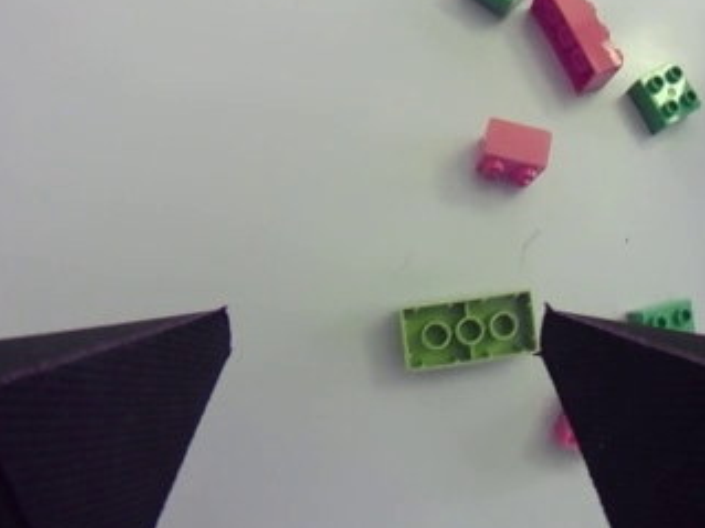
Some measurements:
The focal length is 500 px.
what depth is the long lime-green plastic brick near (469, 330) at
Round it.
Approx. 9 in.
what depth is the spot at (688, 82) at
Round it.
Approx. 9 in.
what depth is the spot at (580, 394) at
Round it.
Approx. 4 in.
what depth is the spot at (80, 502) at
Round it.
Approx. 2 in.
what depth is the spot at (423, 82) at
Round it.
Approx. 10 in.
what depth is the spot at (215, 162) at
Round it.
Approx. 11 in.
